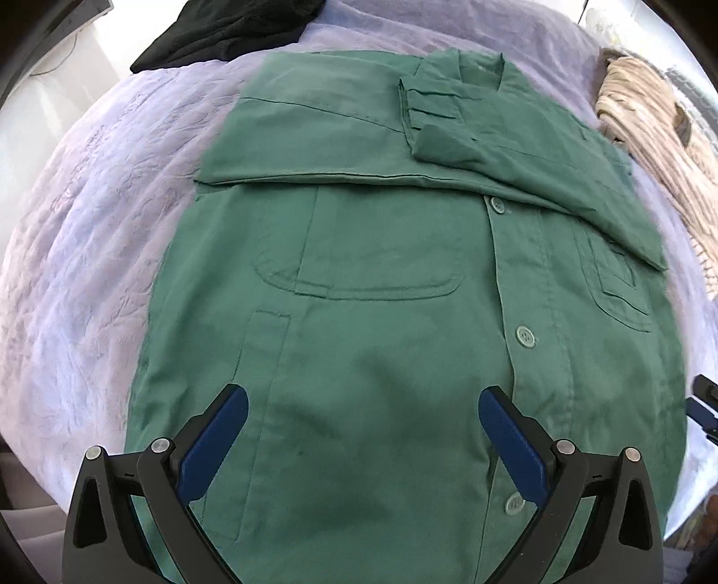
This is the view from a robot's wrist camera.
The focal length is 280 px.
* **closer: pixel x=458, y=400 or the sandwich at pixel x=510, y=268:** No sandwich in view.
